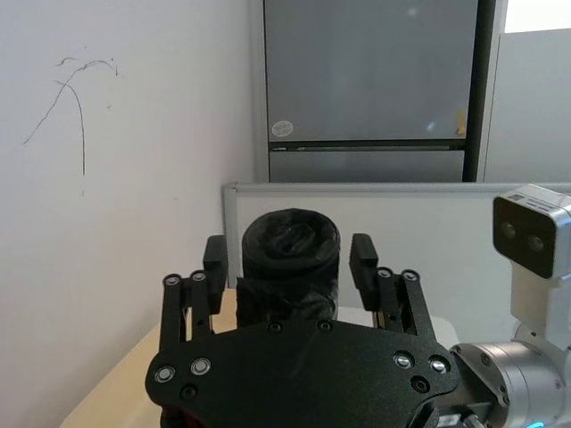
### Compared with the spot at pixel (474, 249), is the spot at pixel (444, 60) farther from the camera?
yes

### How far does the camera sit from the spot at pixel (235, 348)?
4.9 inches

### i need the depth for the spot at pixel (368, 260)
6.7 inches

### Is the spot at pixel (122, 396) in front of the spot at pixel (498, 44), as seen from the camera?
yes

### What's the camera's distance to the spot at pixel (448, 15)?
44.5 inches

